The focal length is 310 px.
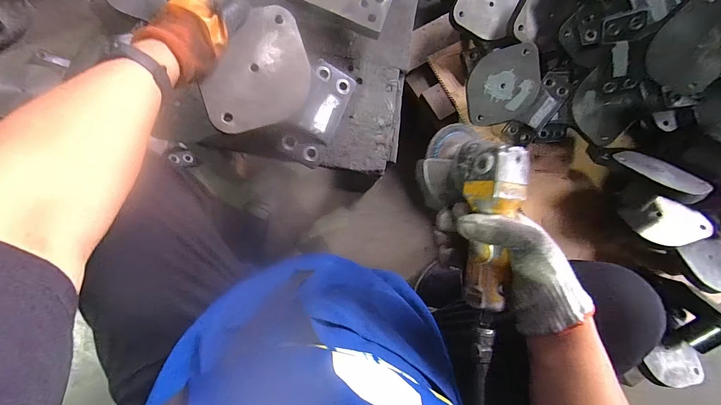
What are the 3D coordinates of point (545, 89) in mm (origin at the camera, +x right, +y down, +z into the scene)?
(369, -227, 626)

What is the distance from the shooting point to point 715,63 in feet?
1.763

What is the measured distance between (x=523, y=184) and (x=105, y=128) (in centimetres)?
37.0

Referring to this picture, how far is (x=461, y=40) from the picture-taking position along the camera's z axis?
72.0 cm

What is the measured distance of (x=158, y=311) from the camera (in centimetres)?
32.1

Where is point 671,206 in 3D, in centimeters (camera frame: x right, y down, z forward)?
(60.5, 0.8, 61.1)

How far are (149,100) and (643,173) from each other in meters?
0.757

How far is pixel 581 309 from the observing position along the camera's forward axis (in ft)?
0.931

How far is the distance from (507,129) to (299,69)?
0.485m

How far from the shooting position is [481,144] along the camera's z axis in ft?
1.078

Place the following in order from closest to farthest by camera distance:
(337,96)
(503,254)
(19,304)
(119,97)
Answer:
1. (19,304)
2. (119,97)
3. (503,254)
4. (337,96)

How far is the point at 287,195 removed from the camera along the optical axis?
72.7 cm

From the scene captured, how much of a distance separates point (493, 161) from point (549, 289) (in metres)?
0.128

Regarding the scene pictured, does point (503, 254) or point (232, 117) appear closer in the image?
point (503, 254)

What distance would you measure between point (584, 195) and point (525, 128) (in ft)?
0.701

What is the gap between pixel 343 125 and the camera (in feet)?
1.541

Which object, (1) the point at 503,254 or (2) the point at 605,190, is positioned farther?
(2) the point at 605,190

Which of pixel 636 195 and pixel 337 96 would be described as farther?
pixel 636 195

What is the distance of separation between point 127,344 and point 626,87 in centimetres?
89.2

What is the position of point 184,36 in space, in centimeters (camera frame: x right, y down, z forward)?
(-17.8, -16.8, 31.7)

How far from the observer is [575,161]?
27.86 inches

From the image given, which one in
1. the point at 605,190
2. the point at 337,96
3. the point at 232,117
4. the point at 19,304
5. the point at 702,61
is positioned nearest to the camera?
the point at 19,304

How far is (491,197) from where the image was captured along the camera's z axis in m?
0.306
